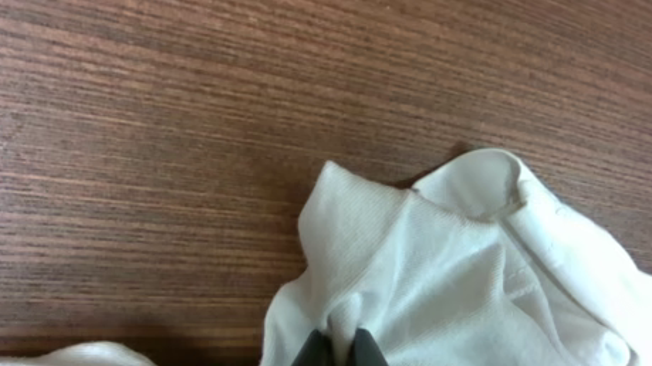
<question>Tell me the distance from the viewpoint to the surface at (129, 192).
A. 5.9 centimetres
B. 1.6 centimetres
C. 11.2 centimetres
D. 3.1 centimetres</question>
<answer>C</answer>
<question>depth from camera for the surface at (610, 168)
A. 27.6 centimetres
B. 5.4 centimetres
C. 9.4 centimetres
D. 16.1 centimetres</question>
<answer>D</answer>
<question>From the surface at (222, 97), how far is the surface at (233, 36)?</question>
<answer>1.6 centimetres.</answer>
<question>Tell me the distance from the viewpoint to the surface at (404, 125).
A. 6.7 centimetres
B. 53.5 centimetres
C. 13.4 centimetres
D. 26.8 centimetres</question>
<answer>C</answer>
